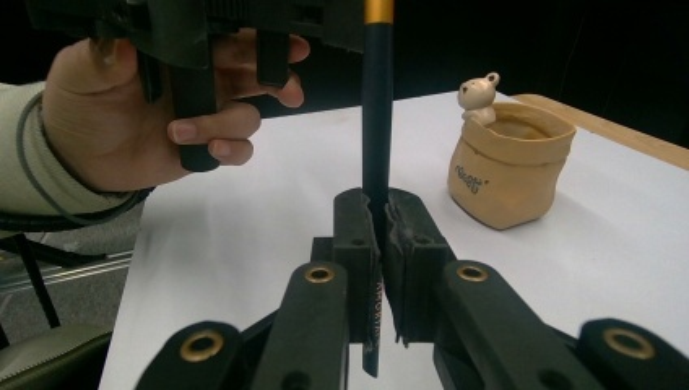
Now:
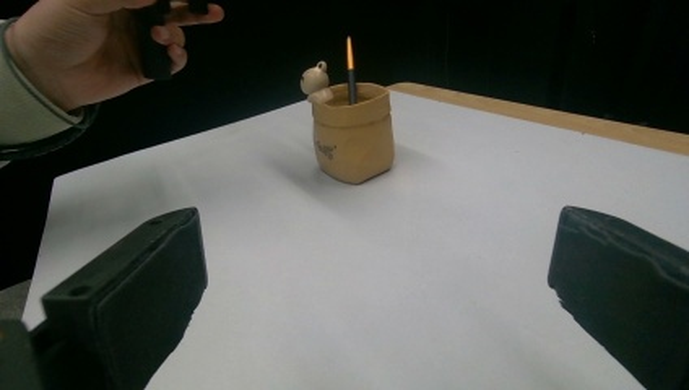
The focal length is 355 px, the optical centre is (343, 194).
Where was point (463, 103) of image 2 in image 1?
[617, 137]
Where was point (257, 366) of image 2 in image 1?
out of view
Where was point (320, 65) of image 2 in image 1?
[492, 78]
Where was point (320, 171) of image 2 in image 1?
[450, 198]
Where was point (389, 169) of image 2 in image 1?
[538, 219]
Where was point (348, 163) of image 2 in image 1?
[497, 204]
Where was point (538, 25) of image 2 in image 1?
out of view
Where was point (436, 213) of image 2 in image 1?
[615, 305]
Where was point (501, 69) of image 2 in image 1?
[632, 89]
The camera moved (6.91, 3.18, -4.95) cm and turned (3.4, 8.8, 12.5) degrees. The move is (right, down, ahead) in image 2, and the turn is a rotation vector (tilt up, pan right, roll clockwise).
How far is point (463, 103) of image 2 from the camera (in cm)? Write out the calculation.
Match in image 1: (617, 137)
Lens distortion: small
Without the rotation = (617, 137) rotated by (-3.4, -8.8, -12.5) degrees = (523, 116)
Shift in x = 523 − 463 = 60 px
Pixels from centre = 523 − 343 = 180 px
Depth = (focal length × move right − pixels from centre × move ahead) / shift = (355 × 6.91 − 180 × (-4.95)) / 60 = (2453.05 − (-891)) / 60 = 3344.05 / 60 = 55.7 cm
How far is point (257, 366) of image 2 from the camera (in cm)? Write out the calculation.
Match in image 1: out of view, so can't triangulate
Estimated depth ≈ 18.6 cm
